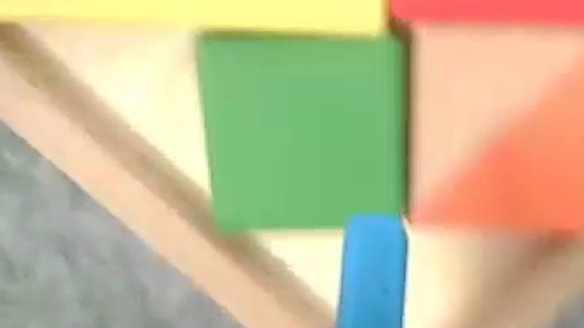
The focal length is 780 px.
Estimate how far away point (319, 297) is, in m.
0.162
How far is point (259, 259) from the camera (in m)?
0.157
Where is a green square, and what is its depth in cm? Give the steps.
Position in the image: (304, 113)
Edge pixels: (207, 132), (404, 132)
Span in pixels = 404 - 207 = 197 px
Actual span: about 3.6 cm
Depth = focal length * actual span / span in pixels = 780 * 3.6 / 197 = 14.3 cm
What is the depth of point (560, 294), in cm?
15.5
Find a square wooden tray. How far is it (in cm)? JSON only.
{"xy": [104, 99], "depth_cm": 14.6}
